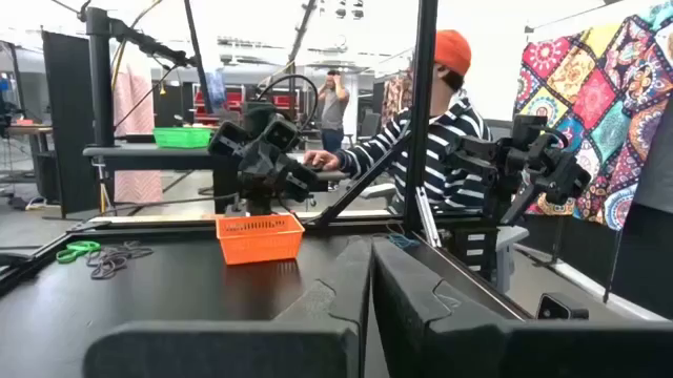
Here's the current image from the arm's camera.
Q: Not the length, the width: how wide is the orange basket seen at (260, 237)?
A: It's about 0.134 meters across.
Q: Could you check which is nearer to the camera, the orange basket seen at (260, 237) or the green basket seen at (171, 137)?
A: The orange basket, I think.
